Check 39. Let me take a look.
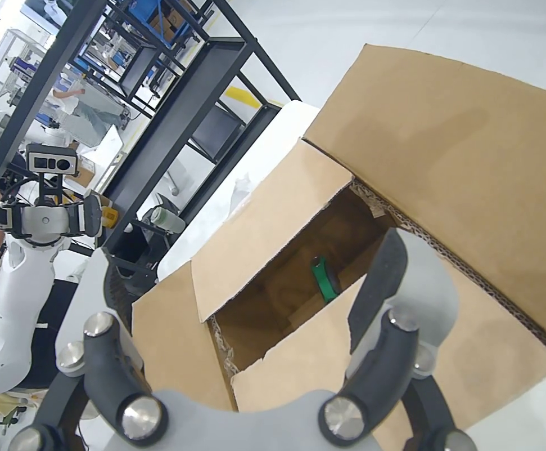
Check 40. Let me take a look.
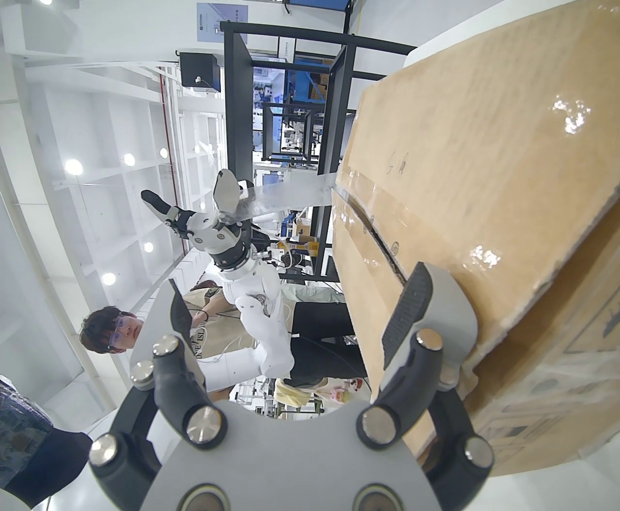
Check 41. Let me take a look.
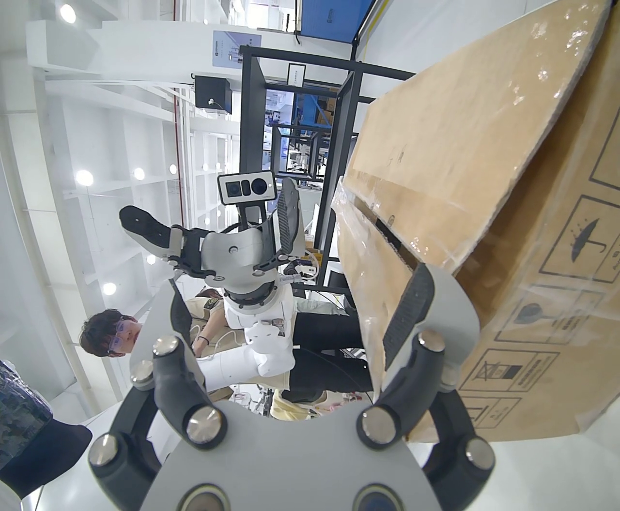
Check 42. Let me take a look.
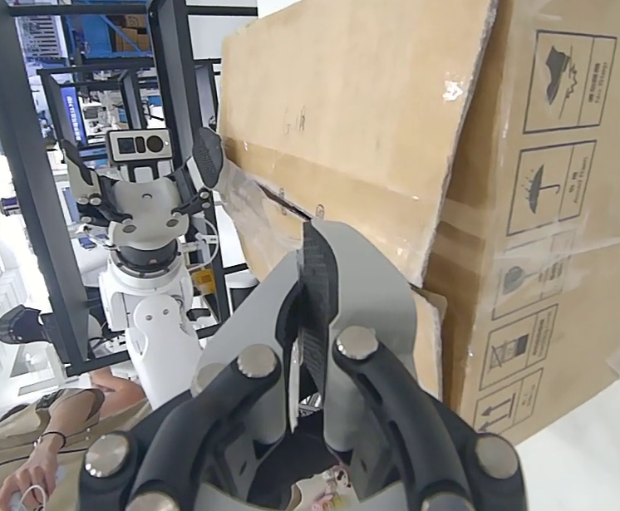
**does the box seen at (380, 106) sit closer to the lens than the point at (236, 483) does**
no

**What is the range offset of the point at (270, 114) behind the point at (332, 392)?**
19.0 cm

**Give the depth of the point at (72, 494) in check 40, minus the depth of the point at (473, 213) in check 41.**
21.1 cm

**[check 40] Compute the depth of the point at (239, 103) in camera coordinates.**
74.5 cm

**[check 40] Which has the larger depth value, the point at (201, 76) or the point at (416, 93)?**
the point at (201, 76)

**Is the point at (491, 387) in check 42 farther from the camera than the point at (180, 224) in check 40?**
no

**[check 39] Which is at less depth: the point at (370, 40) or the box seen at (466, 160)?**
the box seen at (466, 160)

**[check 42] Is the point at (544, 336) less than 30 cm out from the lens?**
yes

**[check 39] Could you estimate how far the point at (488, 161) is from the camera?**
19.1 cm

